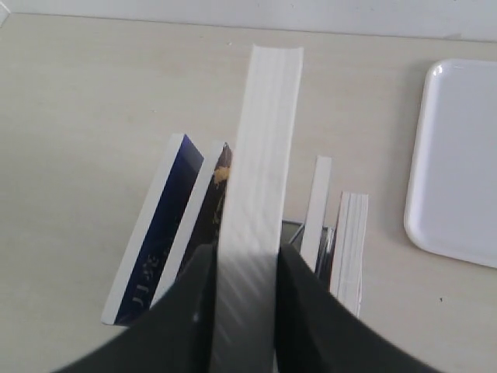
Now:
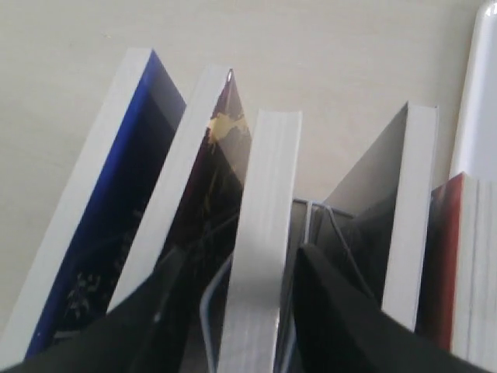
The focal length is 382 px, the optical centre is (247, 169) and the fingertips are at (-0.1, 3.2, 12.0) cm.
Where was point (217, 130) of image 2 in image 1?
[219, 176]
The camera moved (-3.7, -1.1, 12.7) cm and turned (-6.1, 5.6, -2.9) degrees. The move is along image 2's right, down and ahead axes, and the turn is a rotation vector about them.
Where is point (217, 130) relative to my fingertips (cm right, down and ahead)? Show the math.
Match in image 1: (219, 176)
Lens distortion: small
Corrected for the turn = (219, 176) rotated by (6.1, -5.6, 2.9) degrees = (182, 133)
Parallax in x = 182 - 217 = -35 px
Pixels from centre = 182 - 247 = -65 px
Depth = (focal length * move right - pixels from centre * move ahead) / parallax = (382 * (-3.7) - (-65) * 12.7) / (-35) = (-1413.4 - (-825.5)) / (-35) = -587.9 / (-35) = 16.8 cm
Right of the camera = (x - centre x) * depth / focal length = (217 - 247) * 16.8 / 382 = -1.3 cm
Down from the camera = (y - centre y) * depth / focal length = (130 - 169) * 16.8 / 382 = -1.7 cm
From the fingertips = (right, down, depth) - fingertips = (-1.3, -1.7, 16.8) - (-0.1, 3.2, 12.0) = (-1.2, -4.9, 4.8) cm
Between the fingers? no
